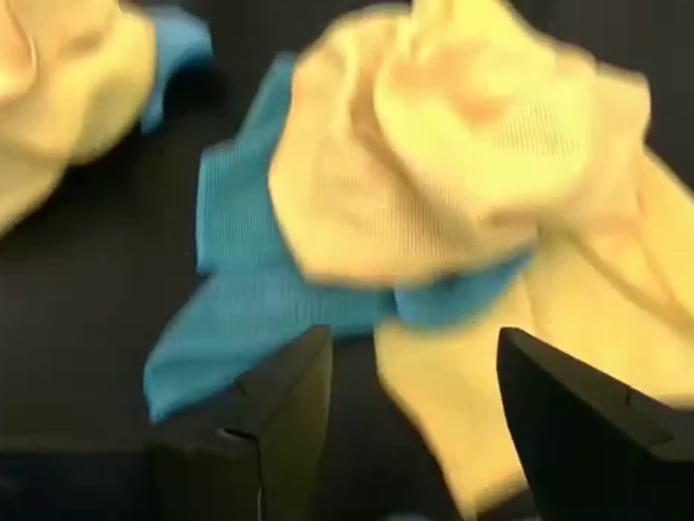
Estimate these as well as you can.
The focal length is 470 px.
The camera is separated from the surface at (149, 410) by 25.2 cm.
The estimated depth of the surface at (201, 99) from the camera is 31.5 cm.
Depth-wise, the surface at (109, 313) exceeds the surface at (467, 109) by 4.4 cm.
In camera coordinates, the surface at (677, 363) has a depth of 22.9 cm.
The surface at (35, 94) appears at a camera distance of 24.0 cm.
The surface at (109, 313) lies at a distance from the surface at (201, 99) of about 14.8 cm.
